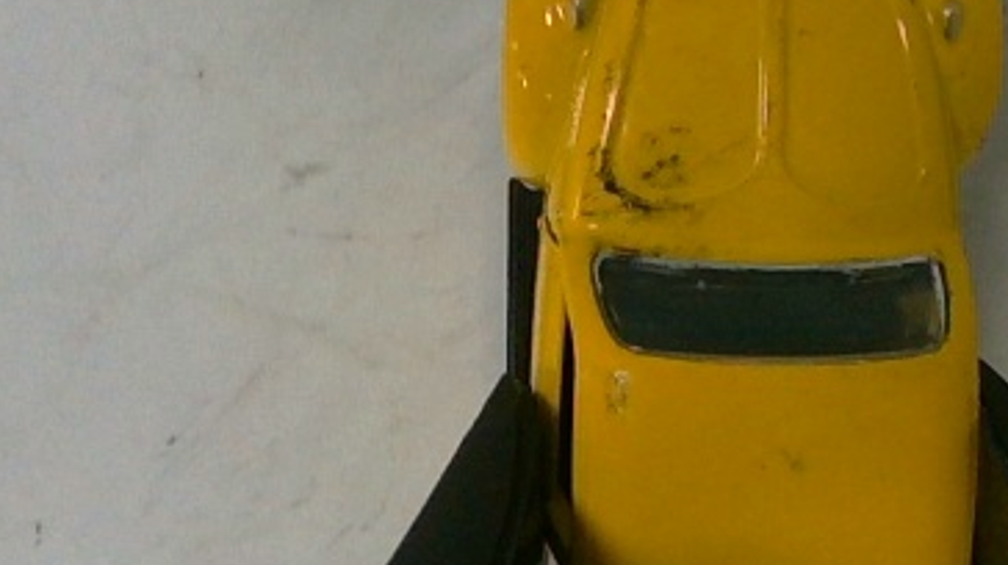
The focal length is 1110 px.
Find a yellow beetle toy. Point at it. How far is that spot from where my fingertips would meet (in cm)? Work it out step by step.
Where the fingertips would meet: at (694, 399), depth: about 10.0 cm
Yellow beetle toy: at (751, 308), depth: about 8.6 cm
Forward = object depth - fingertip depth = 8.6 - 10.0 = -1.4 cm
Right of the fingertips: about 0.3 cm
Down from the fingertips: about -1.0 cm
Distance = sqrt(forward^2 + right^2 + down^2) = sqrt((-1.4)^2 + 0.3^2 + (-1.0)^2) = 1.7 cm
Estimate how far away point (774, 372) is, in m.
0.083
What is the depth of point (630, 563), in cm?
8.2
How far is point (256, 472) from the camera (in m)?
0.124
